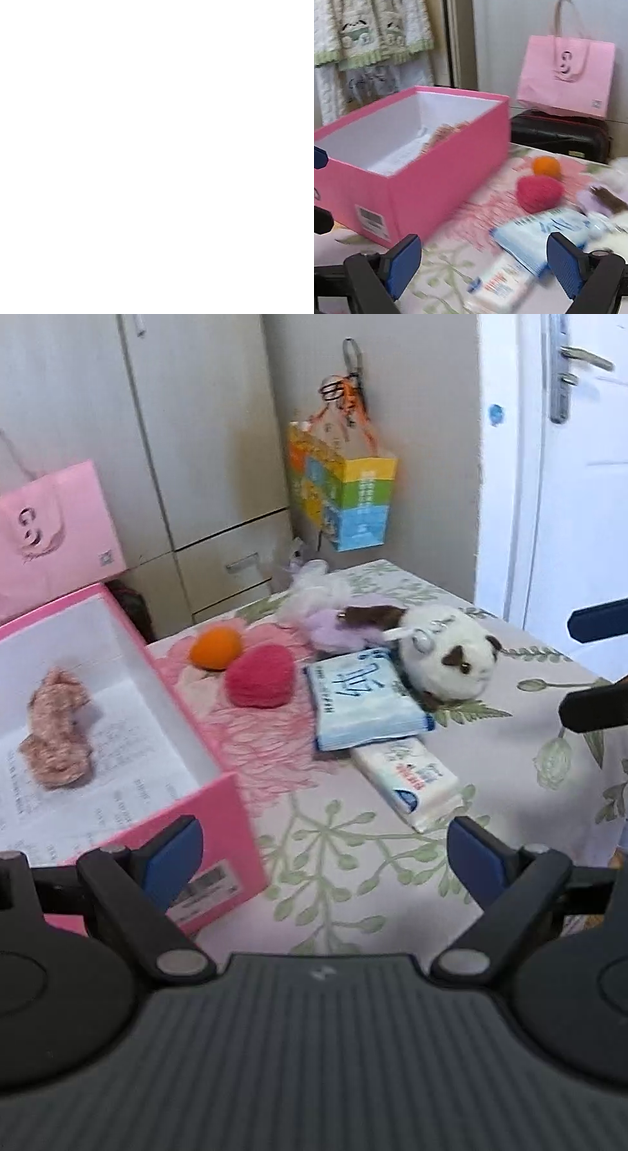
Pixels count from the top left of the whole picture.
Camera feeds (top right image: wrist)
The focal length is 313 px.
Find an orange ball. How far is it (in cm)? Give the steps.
Position in the image: (546, 165)
Endpoints: (532, 163), (561, 170)
Apparent size = √((561 - 532)² + (170 - 163)²) = 30 px
True size ≈ 4.6 cm
Depth = focal length × true size / apparent size = 313 × 4.6 / 30 = 48.0 cm
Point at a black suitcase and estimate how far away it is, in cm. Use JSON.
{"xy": [558, 131], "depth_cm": 98.4}
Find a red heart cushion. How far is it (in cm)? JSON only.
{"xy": [539, 192], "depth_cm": 39.8}
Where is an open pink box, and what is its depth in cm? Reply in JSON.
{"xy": [420, 173], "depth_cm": 32.7}
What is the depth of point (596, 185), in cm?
39.6
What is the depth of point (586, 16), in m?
0.947
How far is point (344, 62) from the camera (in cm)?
110.2
